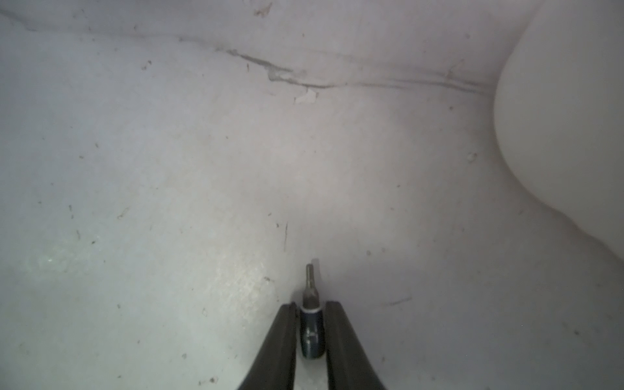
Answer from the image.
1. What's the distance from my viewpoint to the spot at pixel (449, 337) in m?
~0.094 meters
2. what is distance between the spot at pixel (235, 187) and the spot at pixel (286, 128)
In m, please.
~0.035 meters
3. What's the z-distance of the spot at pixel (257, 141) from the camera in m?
~0.103 meters
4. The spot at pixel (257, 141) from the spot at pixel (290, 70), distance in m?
~0.035 meters
